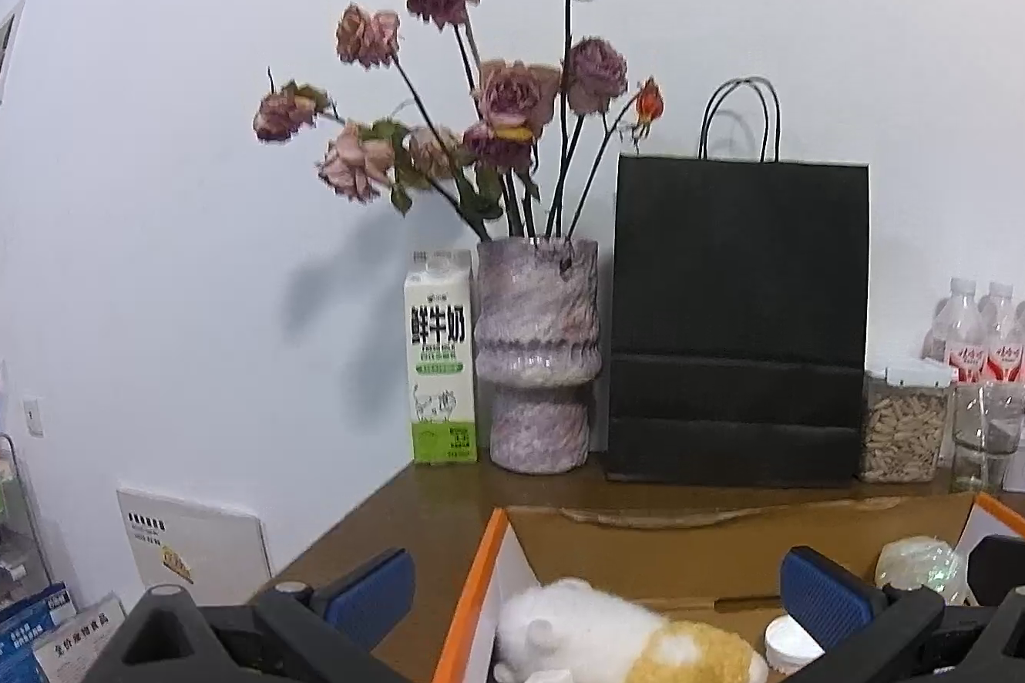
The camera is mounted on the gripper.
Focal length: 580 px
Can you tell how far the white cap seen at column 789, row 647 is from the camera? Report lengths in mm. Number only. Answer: 283
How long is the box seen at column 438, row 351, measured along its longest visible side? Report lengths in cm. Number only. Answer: 23.5
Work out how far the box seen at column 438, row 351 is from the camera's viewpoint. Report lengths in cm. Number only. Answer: 60.2
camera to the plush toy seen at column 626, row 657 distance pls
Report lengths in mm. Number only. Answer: 223
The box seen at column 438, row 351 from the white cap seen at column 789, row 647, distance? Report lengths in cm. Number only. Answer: 46.4
